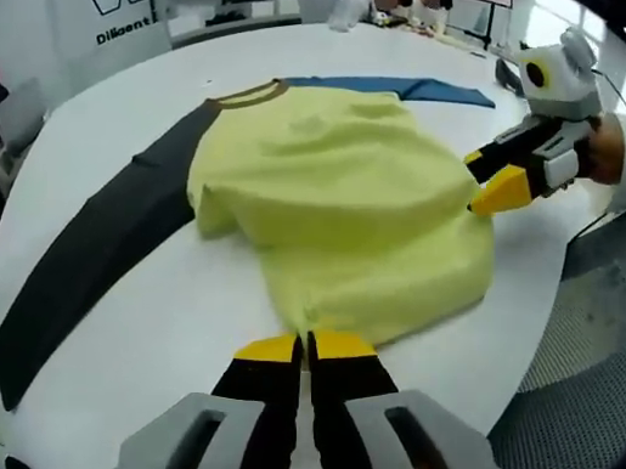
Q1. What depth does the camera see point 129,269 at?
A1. 0.164 m, roughly.

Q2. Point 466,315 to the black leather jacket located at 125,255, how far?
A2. I can't find the black leather jacket in this picture.

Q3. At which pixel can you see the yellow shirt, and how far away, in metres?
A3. 337,192, 0.172 m

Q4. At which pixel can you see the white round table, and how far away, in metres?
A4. 156,328, 0.140 m

